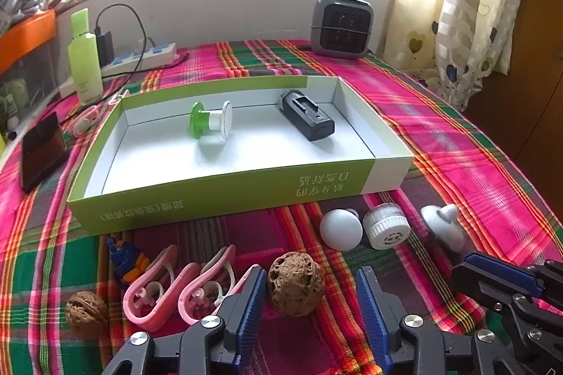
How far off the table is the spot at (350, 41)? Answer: around 40 millimeters
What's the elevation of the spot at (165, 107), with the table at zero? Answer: around 16 millimeters
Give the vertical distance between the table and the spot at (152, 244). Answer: around 0 millimeters
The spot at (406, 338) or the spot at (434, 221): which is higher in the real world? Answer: the spot at (406, 338)
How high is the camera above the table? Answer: around 129 millimeters
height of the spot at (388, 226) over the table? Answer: around 25 millimeters
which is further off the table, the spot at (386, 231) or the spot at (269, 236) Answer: the spot at (386, 231)
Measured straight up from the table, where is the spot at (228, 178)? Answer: around 33 millimeters
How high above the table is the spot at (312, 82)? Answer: around 29 millimeters
